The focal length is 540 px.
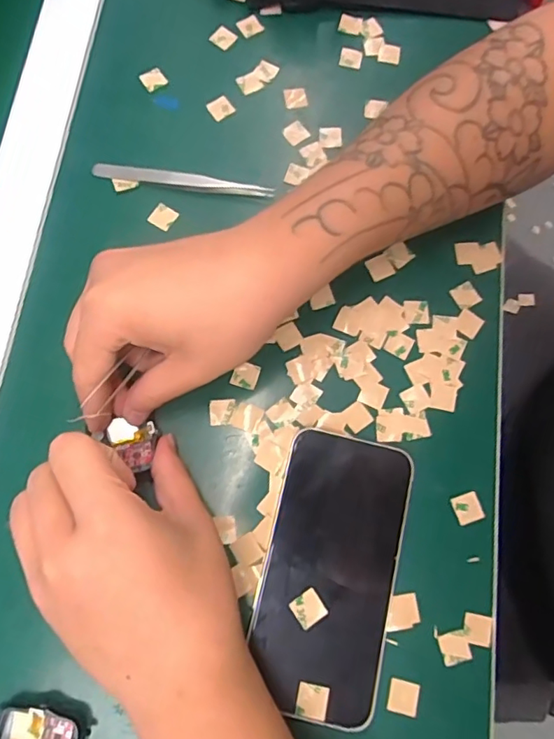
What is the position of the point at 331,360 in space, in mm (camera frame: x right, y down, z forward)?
(34, -6, 328)

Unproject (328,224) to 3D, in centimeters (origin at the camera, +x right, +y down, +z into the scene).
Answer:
(2.5, -7.0, 26.0)

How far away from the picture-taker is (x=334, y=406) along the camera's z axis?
0.321 m

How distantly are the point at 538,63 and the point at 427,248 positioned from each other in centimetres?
11.4

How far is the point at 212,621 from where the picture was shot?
0.236 meters

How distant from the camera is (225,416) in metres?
0.316

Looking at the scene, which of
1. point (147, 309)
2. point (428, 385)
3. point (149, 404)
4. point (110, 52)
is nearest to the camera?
point (147, 309)

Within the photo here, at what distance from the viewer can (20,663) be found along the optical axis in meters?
0.283

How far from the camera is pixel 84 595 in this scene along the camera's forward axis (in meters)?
0.217

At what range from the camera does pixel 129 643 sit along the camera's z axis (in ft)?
0.732

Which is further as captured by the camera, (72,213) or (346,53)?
(346,53)

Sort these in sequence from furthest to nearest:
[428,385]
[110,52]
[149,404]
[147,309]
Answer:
[110,52] > [428,385] > [149,404] > [147,309]

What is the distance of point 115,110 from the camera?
0.368 m

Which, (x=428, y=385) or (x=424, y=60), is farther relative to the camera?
(x=424, y=60)

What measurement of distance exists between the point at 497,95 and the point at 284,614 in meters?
0.295

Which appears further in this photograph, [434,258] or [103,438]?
[434,258]

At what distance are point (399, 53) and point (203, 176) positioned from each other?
177mm

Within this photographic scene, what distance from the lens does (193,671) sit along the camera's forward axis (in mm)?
227

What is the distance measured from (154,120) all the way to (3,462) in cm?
24.3

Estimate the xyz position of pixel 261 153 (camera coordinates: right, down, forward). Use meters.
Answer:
(-0.010, -0.146, 0.364)

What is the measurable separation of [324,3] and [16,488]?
391 millimetres

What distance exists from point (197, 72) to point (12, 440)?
278mm

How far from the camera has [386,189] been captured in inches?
10.64
